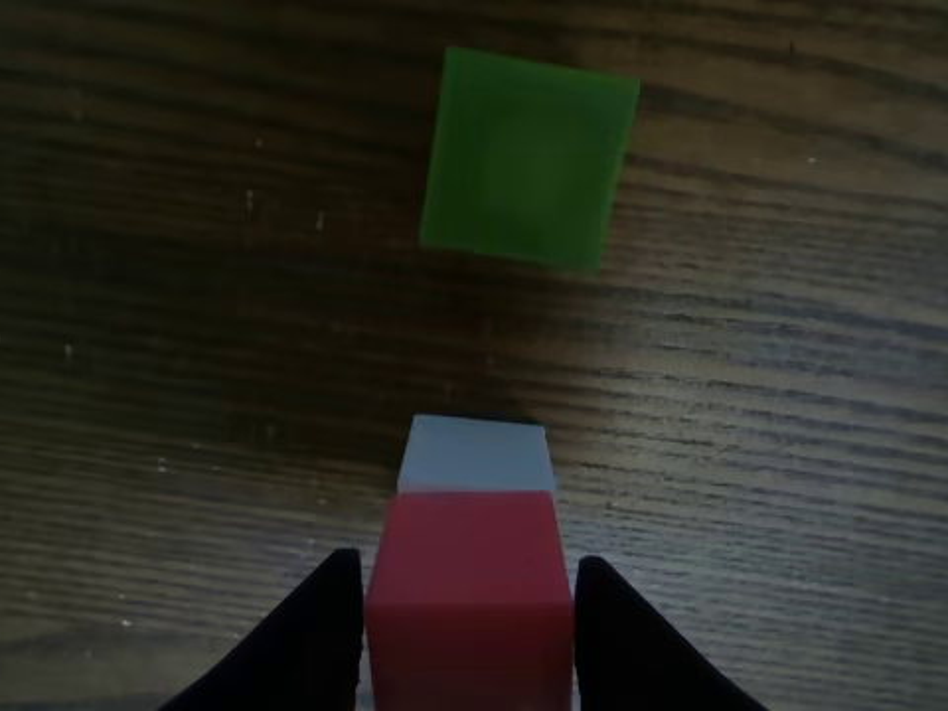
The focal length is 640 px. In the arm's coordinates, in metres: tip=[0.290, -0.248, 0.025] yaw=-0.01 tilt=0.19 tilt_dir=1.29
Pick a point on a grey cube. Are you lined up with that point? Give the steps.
Grey cube: pixel (474, 455)
Going straight down, the gripper lands at: (460, 594)
Offset right in the image ≈ 0.003 m
Offset up in the image ≈ 0.013 m
Image right, in the arm's axes = (cos(yaw), sin(yaw)) = (cos(-0.01), sin(-0.01)) = (1.000, -0.010)
Image up, in the arm's axes = (-sin(yaw), cos(yaw)) = (0.010, 1.000)
Move = offset right × image right + offset up × image up = 0.003 × (1.000, -0.010) + 0.013 × (0.010, 1.000) = (0.003, 0.013) m
New position = tip + move = (0.290, -0.248) + (0.003, 0.013) = (0.293, -0.235) m
Distance to move = √(0.003² + 0.013²) = 0.013 m
Lined up (within 0.02 m)? 0.013 < 0.02, so yes
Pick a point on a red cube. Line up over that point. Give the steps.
Red cube: pixel (469, 591)
Going straight down, the gripper lands at: (460, 594)
Offset right in the image ≈ 0.002 m
Offset up in the image ≈ 0.010 m
Image right, in the arm's axes = (cos(yaw), sin(yaw)) = (cos(-0.01), sin(-0.01)) = (1.000, -0.010)
Image up, in the arm's axes = (-sin(yaw), cos(yaw)) = (0.010, 1.000)
Move = offset right × image right + offset up × image up = 0.002 × (1.000, -0.010) + 0.010 × (0.010, 1.000) = (0.002, 0.010) m
New position = tip + move = (0.290, -0.248) + (0.002, 0.010) = (0.292, -0.238) m
Distance to move = √(0.002² + 0.010²) = 0.010 m
Lined up before the move (within 0.02 m)? 0.010 < 0.02, so yes
